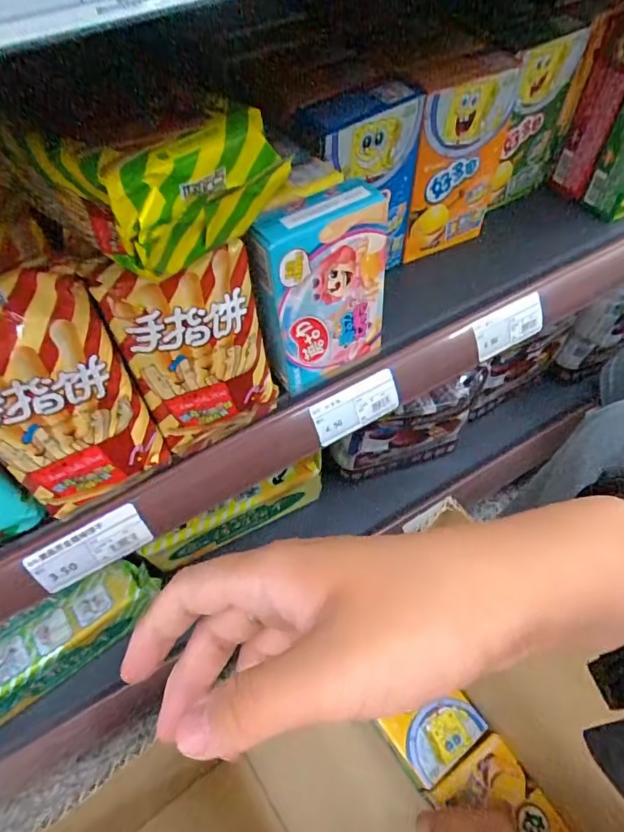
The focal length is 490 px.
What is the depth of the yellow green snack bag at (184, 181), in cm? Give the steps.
Edges: (114, 259), (288, 159)
Real span ≈ 9.2 cm
Span in the image = √((288 - 114)² + (259 - 159)²) = 201 px
Depth = focal length · real span / span in the image = 490 · 9.2 / 201 = 22.4 cm
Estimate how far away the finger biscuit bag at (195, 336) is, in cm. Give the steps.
Edges: (109, 264), (202, 449)
Real span ≈ 13.0 cm
Span in the image = √((202 - 109)² + (449 - 264)²) = 207 px
Depth = focal length · real span / span in the image = 490 · 13.0 / 207 = 30.8 cm
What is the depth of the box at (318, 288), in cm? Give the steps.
Edges: (316, 194), (316, 386)
Real span ≈ 13.5 cm
Span in the image = 386 - 194 = 192 px
Depth = focal length · real span / span in the image = 490 · 13.5 / 192 = 34.5 cm
